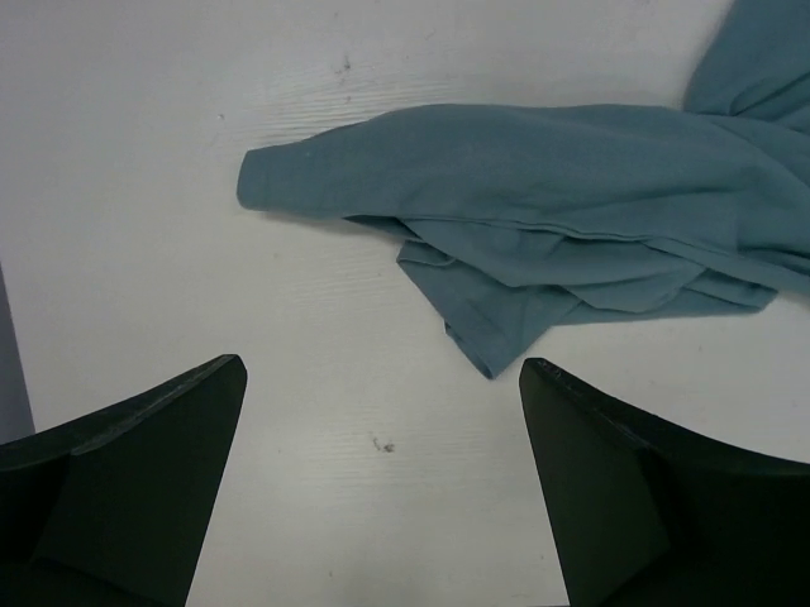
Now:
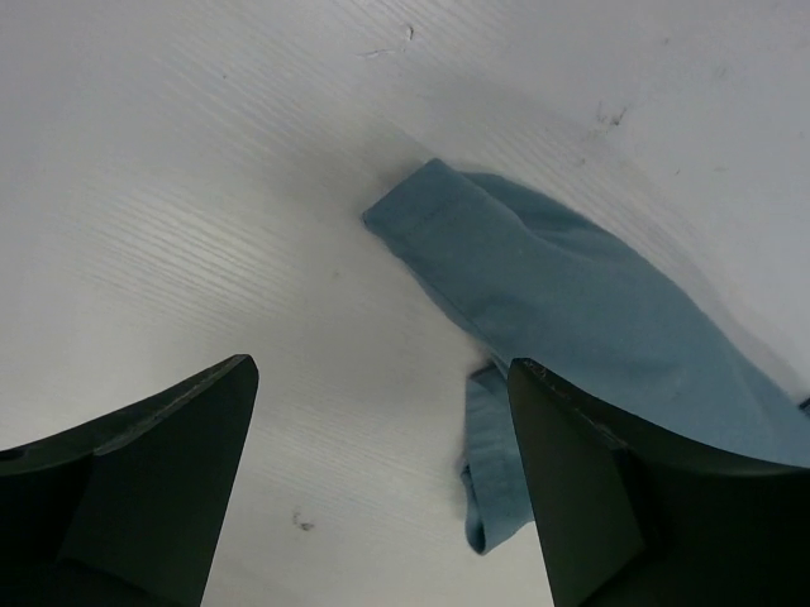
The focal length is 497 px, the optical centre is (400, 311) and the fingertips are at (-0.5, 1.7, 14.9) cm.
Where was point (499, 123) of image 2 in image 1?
[291, 117]
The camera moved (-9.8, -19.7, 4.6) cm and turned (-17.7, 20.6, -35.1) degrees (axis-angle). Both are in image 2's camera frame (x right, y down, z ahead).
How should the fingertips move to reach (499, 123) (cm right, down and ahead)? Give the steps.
Match in image 1: (291, 117)
Lens distortion: small
Corrected for the turn = (291, 117) rotated by (17.7, -20.6, 35.1) degrees = (288, -228)
Disparity in y = -228 - 123 = -351 px
Pixels from centre = -228 - 311 = -539 px
Depth = (focal length * move down - pixels from centre * move ahead) / disparity = (497 * (-19.7) - (-539) * 4.6) / (-351) = (-9790.9 - (-2479.4)) / (-351) = -7311.5 / (-351) = 20.8 cm
Right of the camera = (x - centre x) * depth / focal length = (499 - 400) * 20.8 / 497 = 4.1 cm
Down from the camera = (y - centre y) * depth / focal length = (123 - 311) * 20.8 / 497 = -7.9 cm
Offset = (right, down, depth) - fingertips = (4.1, -7.9, 20.8) - (-0.5, 1.7, 14.9) = (4.6, -9.6, 5.9) cm
Would the fingertips close on that exact spot? no
